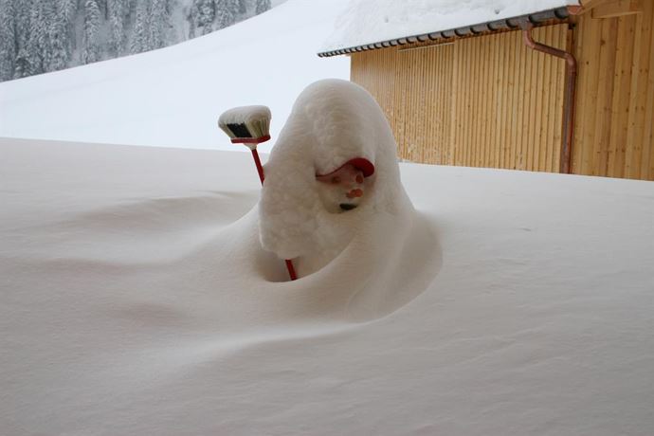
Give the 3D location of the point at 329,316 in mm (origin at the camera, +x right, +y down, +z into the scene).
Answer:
(6, 234, 1390)

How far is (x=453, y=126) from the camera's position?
288 inches

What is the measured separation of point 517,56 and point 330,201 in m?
5.24

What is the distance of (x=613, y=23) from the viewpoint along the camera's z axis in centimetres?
514

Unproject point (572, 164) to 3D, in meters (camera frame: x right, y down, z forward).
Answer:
(2.35, -0.51, 5.58)

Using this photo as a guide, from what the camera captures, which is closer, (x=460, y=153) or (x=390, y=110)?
(x=460, y=153)

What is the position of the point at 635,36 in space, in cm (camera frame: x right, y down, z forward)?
(262, -154, 496)

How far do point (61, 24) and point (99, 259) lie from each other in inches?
1258

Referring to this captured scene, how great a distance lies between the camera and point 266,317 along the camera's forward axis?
1.40m

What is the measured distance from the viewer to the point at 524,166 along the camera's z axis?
618 cm

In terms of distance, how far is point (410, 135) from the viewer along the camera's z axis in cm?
838

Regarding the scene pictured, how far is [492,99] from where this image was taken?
6613 mm

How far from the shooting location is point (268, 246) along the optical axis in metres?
1.60

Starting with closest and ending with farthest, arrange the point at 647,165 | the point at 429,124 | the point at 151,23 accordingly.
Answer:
the point at 647,165
the point at 429,124
the point at 151,23

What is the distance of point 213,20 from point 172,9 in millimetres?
3099

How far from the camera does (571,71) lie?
5500mm

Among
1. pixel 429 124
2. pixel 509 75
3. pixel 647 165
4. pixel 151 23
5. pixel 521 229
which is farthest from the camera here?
pixel 151 23

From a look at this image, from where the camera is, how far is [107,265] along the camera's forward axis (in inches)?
63.0

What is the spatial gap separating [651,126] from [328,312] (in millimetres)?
4497

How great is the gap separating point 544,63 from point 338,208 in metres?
4.91

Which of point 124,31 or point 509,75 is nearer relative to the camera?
point 509,75

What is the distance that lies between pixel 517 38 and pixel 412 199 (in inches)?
173

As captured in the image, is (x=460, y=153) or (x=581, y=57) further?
(x=460, y=153)
